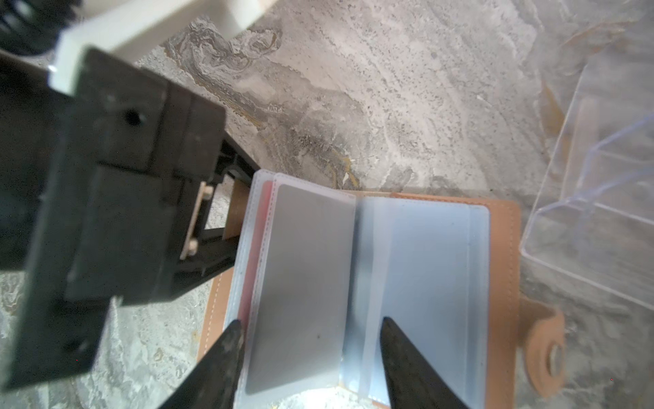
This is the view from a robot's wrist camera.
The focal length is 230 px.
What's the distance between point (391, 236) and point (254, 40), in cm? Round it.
18
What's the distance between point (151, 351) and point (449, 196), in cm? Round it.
22
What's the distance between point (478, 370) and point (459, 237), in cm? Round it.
6
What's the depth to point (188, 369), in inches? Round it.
6
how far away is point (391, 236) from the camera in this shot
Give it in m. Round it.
0.12
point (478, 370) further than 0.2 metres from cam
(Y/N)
N
